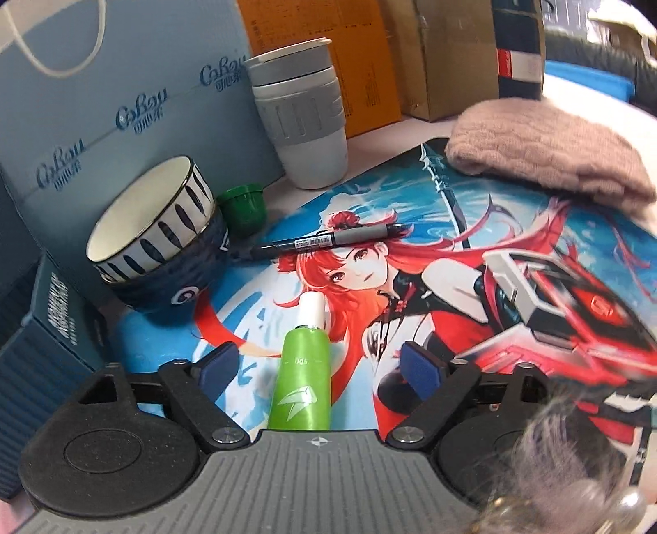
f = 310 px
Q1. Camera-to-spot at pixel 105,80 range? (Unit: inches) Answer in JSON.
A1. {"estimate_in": 6.7}

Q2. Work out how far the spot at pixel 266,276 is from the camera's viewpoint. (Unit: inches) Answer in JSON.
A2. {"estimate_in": 9.0}

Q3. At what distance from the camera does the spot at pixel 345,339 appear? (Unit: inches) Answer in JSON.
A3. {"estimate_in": 6.8}

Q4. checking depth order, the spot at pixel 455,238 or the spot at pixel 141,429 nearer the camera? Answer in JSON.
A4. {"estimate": "spot at pixel 141,429"}

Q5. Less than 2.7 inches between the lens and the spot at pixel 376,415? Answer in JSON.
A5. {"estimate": false}

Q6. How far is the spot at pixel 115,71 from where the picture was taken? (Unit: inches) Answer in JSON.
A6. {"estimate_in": 6.8}

